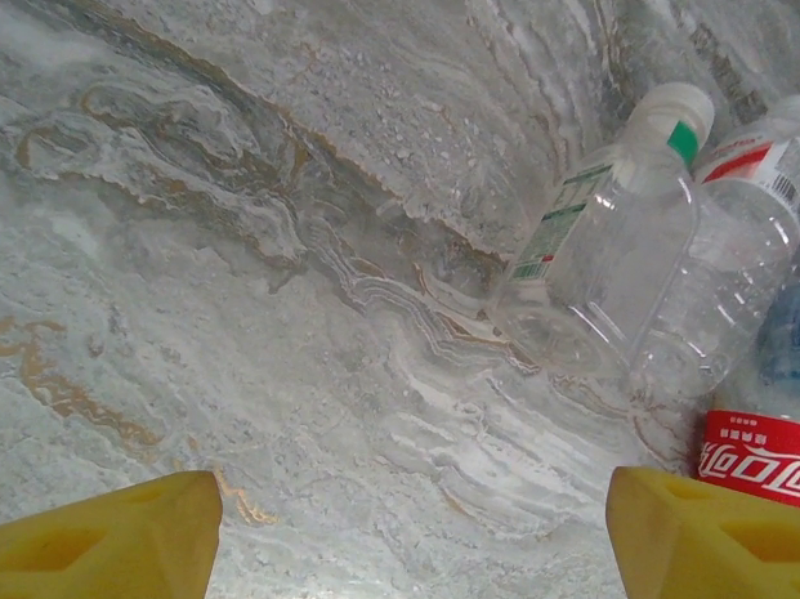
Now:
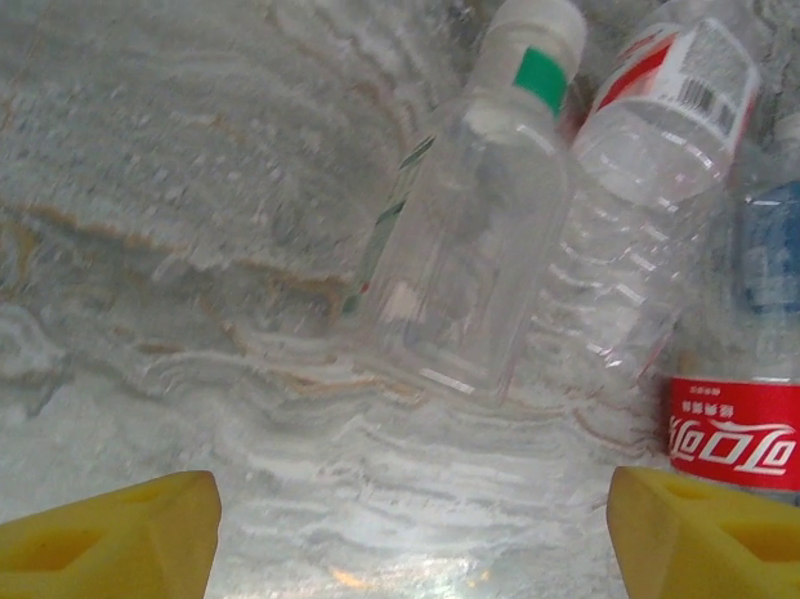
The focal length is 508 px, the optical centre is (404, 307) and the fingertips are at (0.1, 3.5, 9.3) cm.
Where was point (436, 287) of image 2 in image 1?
[596, 273]
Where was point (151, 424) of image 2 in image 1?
[349, 326]
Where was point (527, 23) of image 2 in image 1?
[681, 104]
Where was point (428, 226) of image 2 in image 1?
[600, 224]
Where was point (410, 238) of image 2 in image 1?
[586, 230]
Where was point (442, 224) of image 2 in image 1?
[611, 227]
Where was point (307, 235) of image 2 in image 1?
[483, 215]
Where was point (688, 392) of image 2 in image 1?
[728, 421]
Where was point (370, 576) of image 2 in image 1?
[470, 506]
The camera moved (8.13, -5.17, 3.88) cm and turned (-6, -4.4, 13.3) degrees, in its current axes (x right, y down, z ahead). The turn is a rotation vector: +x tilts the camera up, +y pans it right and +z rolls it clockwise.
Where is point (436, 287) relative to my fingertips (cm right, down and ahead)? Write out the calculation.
In image 1: (596, 273)
Lens distortion: small
With the camera's turn undone = (596, 273) rotated by (6, 4.4, -13.3) degrees = (625, 167)
Parallax in x = 625 - 436 = 189 px
Pixels from centre = 625 - 404 = 221 px
Depth = (focal length * move right - pixels from centre * move ahead) / parallax = (508 * 8.13 - 221 * 3.88) / 189 = (4130.04 - 857.48) / 189 = 3272.56 / 189 = 17.3 cm
Right of the camera = (x - centre x) * depth / focal length = (436 - 404) * 17.3 / 508 = 1.1 cm
Down from the camera = (y - centre y) * depth / focal length = (287 - 307) * 17.3 / 508 = -0.7 cm
From the fingertips = (right, down, depth) - fingertips = (1.1, -0.7, 17.3) - (0.1, 3.5, 9.3) = (1.0, -4.2, 8.0) cm
Between the fingers? no
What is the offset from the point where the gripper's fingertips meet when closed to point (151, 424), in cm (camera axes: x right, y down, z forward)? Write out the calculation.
In image 1: (349, 326)
Lens distortion: small
With the camera's turn undone = (349, 326) rotated by (6, 4.4, -13.3) degrees = (388, 281)
Parallax in x = 388 - 151 = 237 px
Pixels from centre = 388 - 404 = -16 px
Depth = (focal length * move right - pixels from centre * move ahead) / parallax = (508 * 8.13 - (-16) * 3.88) / 237 = (4130.04 - (-62.08)) / 237 = 4192.12 / 237 = 17.7 cm
Right of the camera = (x - centre x) * depth / focal length = (151 - 404) * 17.7 / 508 = -8.8 cm
Down from the camera = (y - centre y) * depth / focal length = (424 - 307) * 17.7 / 508 = 4.1 cm
From the fingertips = (right, down, depth) - fingertips = (-8.8, 4.1, 17.7) - (0.1, 3.5, 9.3) = (-8.9, 0.6, 8.4) cm
Between the fingers? no
